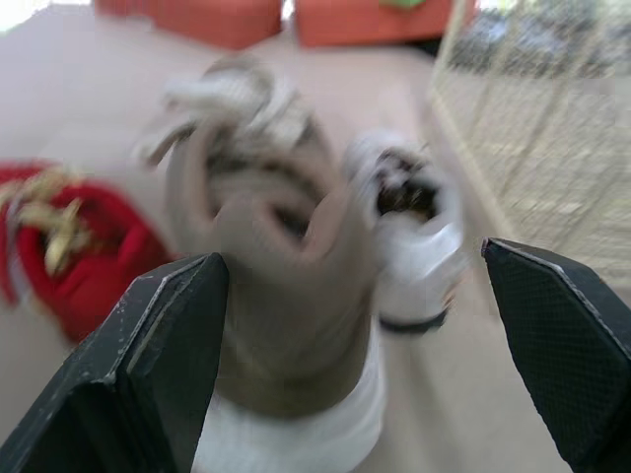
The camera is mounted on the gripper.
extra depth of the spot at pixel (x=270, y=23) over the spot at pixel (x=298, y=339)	34.3 centimetres
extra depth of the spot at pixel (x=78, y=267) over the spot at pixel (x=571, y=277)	7.2 centimetres
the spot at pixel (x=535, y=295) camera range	7.7 centimetres
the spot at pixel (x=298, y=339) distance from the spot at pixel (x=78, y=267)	9.8 centimetres
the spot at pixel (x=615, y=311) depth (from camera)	6.2 centimetres
